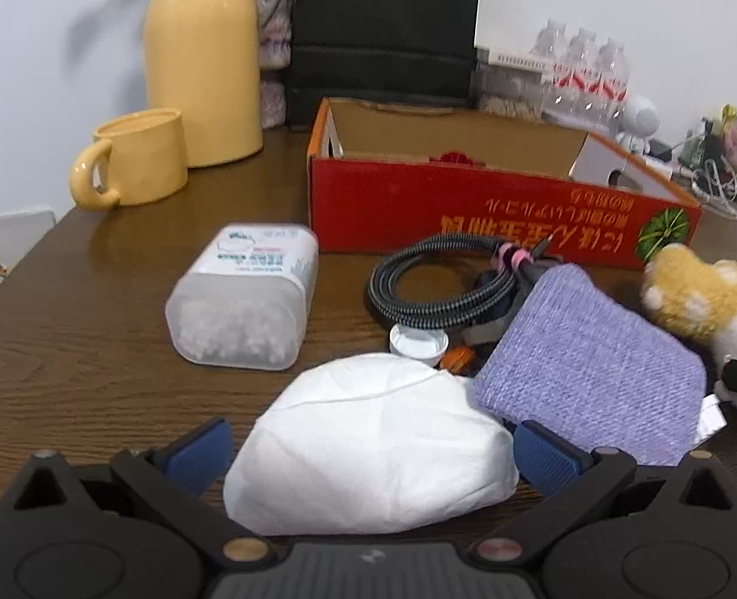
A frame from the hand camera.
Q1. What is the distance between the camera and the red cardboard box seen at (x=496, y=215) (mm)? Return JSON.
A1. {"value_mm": 284}

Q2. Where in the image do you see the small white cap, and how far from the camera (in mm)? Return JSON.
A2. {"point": [417, 340], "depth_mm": 217}

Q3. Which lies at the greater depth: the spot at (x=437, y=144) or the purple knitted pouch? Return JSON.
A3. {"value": "spot at (x=437, y=144)"}

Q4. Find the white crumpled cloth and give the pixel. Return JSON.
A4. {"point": [373, 459]}

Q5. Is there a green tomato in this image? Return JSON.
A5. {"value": false}

